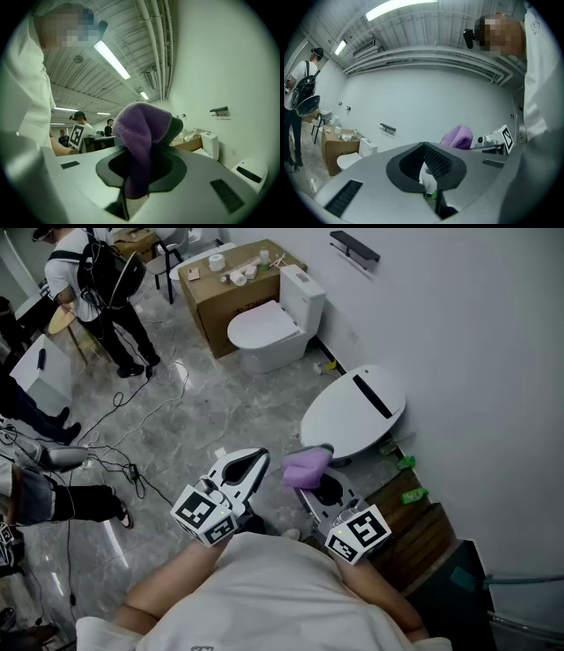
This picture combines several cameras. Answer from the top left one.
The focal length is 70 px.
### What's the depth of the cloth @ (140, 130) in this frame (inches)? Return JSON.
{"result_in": 3.2}

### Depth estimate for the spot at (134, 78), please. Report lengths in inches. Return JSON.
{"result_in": 90.8}

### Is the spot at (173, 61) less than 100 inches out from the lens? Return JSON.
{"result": true}

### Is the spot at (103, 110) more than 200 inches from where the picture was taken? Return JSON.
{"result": false}

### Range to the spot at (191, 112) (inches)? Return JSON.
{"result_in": 64.0}

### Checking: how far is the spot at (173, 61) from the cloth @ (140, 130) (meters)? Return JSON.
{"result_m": 2.167}

